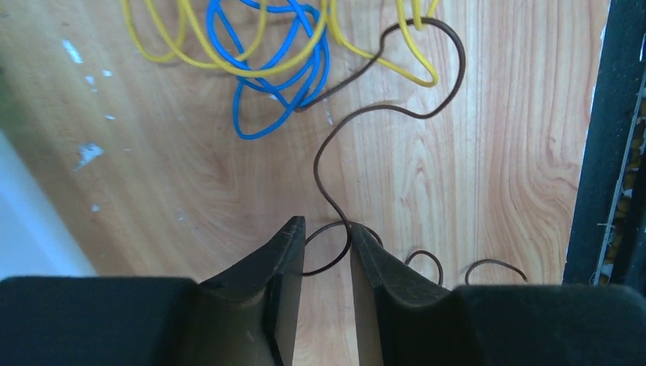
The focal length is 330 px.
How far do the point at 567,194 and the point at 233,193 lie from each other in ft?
0.554

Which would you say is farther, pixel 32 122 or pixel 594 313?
pixel 32 122

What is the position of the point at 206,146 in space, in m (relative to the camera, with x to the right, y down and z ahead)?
(-0.054, -0.018, 0.146)

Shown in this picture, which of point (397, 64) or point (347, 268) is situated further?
point (347, 268)

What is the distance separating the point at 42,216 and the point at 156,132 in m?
0.052

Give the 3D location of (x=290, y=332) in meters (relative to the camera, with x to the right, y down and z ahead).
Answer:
(-0.012, 0.047, 0.105)

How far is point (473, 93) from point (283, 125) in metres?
0.084

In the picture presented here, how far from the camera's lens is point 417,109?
5.67 inches

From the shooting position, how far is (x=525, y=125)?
0.150m

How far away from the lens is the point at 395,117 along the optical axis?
0.475ft

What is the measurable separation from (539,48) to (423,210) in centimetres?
8.6

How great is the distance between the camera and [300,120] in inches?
5.64

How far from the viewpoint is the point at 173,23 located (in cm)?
12.4

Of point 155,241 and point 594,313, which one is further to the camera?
point 155,241

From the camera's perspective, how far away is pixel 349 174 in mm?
156

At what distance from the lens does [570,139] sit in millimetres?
154

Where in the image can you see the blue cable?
(267,85)

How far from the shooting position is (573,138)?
0.505ft
